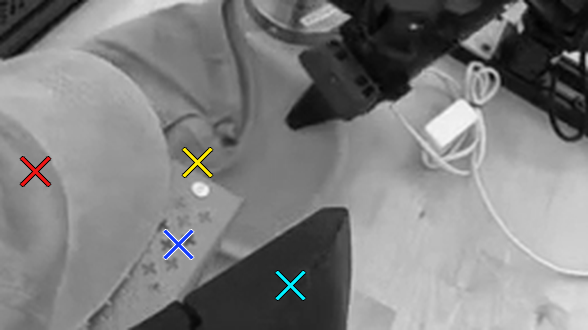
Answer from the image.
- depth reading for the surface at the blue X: 0.410 m
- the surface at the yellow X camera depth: 0.594 m
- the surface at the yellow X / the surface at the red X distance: 0.258 m
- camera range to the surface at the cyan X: 0.081 m
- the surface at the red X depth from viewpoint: 0.338 m
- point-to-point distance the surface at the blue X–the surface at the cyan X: 0.335 m
